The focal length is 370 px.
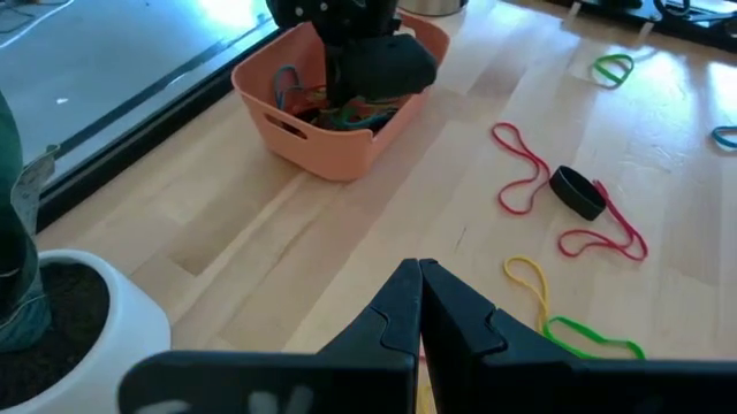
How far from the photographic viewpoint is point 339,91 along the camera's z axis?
357 millimetres

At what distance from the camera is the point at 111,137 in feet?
1.190

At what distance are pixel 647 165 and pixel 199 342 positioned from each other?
463mm

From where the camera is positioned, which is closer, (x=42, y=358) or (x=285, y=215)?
(x=42, y=358)

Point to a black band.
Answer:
(577, 191)

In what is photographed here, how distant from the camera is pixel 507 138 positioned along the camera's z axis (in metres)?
0.411

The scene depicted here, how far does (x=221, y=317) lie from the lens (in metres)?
0.280

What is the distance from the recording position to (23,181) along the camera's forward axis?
0.141m

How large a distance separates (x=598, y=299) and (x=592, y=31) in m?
0.456

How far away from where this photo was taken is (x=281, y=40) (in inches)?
14.47

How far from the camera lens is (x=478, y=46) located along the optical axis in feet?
1.704

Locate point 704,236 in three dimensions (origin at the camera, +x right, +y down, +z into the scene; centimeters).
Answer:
(31.0, 2.4, 34.4)

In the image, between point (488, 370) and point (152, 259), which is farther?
point (152, 259)

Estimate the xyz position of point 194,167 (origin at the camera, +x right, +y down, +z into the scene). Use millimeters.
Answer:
(-175, -43, 366)

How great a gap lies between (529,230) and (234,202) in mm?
272

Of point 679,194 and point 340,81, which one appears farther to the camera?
point 679,194

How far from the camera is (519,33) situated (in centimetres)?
54.6

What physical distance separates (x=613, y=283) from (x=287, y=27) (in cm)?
33.5
